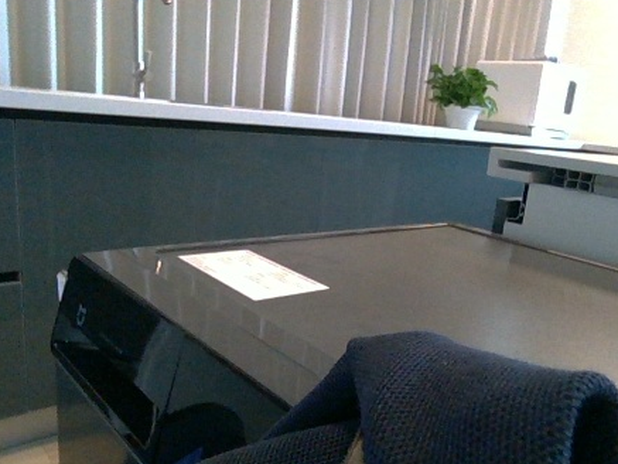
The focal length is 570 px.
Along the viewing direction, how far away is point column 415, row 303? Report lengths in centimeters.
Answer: 41.4 cm.
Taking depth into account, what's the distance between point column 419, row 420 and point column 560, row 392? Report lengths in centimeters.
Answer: 2.0 cm.
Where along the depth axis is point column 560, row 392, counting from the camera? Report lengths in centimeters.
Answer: 7.3 cm.
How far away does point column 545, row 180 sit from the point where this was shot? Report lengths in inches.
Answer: 26.7 in.
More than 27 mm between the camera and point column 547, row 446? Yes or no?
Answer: Yes.
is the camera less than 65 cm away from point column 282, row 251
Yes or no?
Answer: Yes.
